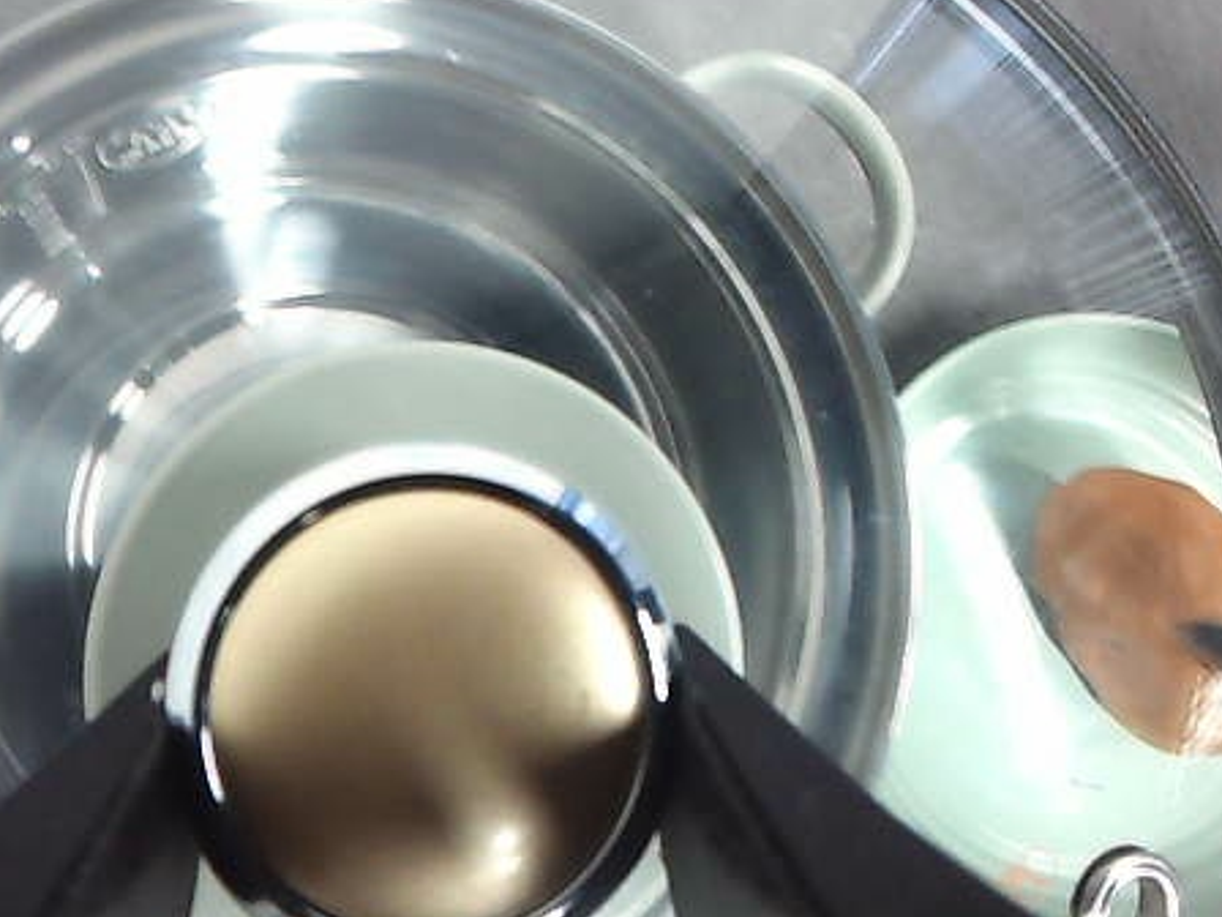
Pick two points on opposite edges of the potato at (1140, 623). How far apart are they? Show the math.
Real size ≈ 8.5 cm
Edges: (1131, 471), (1148, 740)
Apparent size = sqrt((1148 - 1131)^2 + (740 - 471)^2) = 270 px
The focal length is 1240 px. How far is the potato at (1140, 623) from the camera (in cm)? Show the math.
Distance from the camera = focal length * real size / apparent size = 1240 * 8.5 / 270 = 39.0 cm
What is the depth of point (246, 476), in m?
0.134
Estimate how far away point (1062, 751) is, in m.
0.398
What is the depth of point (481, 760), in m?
0.107
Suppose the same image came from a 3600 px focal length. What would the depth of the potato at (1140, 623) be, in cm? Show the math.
Distance from the camera = focal length * real size / apparent size = 3600 * 8.5 / 270 = 113.3 cm
